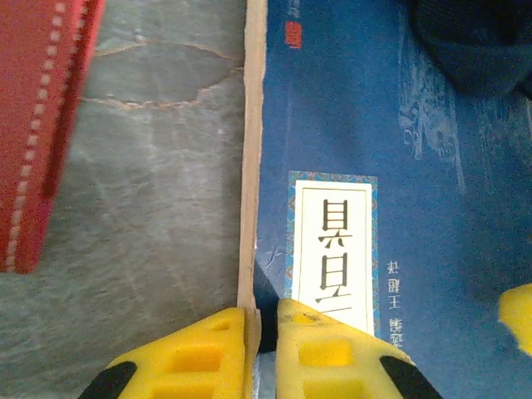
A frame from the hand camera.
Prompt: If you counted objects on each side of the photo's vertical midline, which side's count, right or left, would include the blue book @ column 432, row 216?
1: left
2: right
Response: 2: right

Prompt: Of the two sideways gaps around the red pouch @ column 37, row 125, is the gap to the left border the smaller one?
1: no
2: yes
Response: 2: yes

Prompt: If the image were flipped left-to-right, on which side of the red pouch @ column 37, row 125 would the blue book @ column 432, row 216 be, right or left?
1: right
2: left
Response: 2: left

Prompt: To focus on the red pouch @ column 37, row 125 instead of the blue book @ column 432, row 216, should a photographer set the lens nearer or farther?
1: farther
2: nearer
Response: 2: nearer

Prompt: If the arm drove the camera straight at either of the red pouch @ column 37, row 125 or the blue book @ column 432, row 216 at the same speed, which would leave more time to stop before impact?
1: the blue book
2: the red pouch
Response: 1: the blue book

